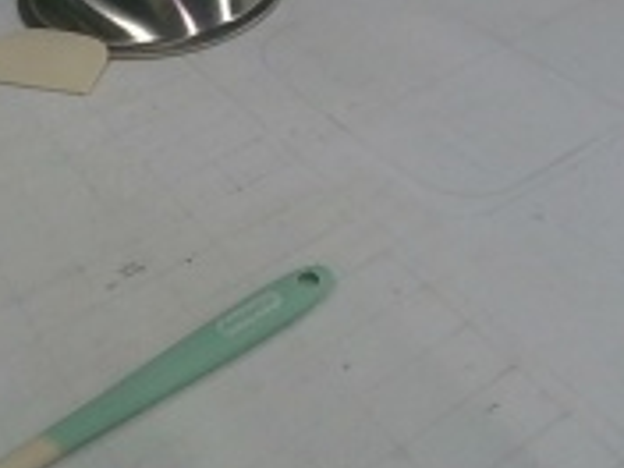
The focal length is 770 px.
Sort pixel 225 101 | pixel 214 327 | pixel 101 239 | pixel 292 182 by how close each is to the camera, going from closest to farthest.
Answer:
pixel 214 327
pixel 101 239
pixel 292 182
pixel 225 101

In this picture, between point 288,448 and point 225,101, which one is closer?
point 288,448

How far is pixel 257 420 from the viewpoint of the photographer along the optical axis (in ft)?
0.770

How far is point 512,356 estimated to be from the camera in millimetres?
255

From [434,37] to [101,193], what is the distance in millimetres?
179

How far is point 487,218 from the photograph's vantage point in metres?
0.295

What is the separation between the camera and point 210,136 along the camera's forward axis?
0.324 metres

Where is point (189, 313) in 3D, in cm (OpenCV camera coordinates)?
(-4.2, 2.7, 26.1)

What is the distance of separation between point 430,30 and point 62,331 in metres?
0.231

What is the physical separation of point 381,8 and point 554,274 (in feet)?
0.587

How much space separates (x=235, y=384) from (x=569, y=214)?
139mm

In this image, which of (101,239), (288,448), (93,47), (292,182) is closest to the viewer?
(288,448)

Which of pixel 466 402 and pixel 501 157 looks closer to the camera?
pixel 466 402

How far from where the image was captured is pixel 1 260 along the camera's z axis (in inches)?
10.76

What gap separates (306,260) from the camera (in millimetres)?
278

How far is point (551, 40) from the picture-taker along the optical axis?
37.4 cm

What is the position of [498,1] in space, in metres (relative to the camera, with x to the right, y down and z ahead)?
(0.092, -0.117, 0.399)

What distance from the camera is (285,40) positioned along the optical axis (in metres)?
0.374

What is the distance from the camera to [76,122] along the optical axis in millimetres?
330

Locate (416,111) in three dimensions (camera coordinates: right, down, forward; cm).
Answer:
(4.3, -5.3, 33.8)

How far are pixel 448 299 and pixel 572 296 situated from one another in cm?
4.0

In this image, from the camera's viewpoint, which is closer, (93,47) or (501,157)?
(501,157)

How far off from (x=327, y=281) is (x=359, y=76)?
0.124m
